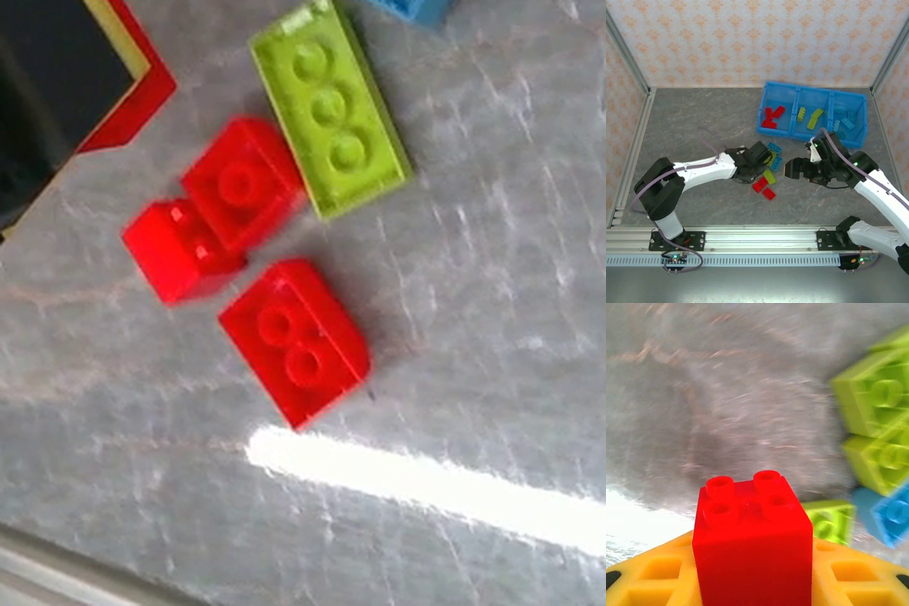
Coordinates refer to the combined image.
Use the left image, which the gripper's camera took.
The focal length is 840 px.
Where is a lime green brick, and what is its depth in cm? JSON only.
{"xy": [328, 106], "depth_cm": 26.7}
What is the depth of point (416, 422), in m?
0.275
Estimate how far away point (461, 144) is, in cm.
25.5
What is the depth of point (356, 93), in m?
0.261
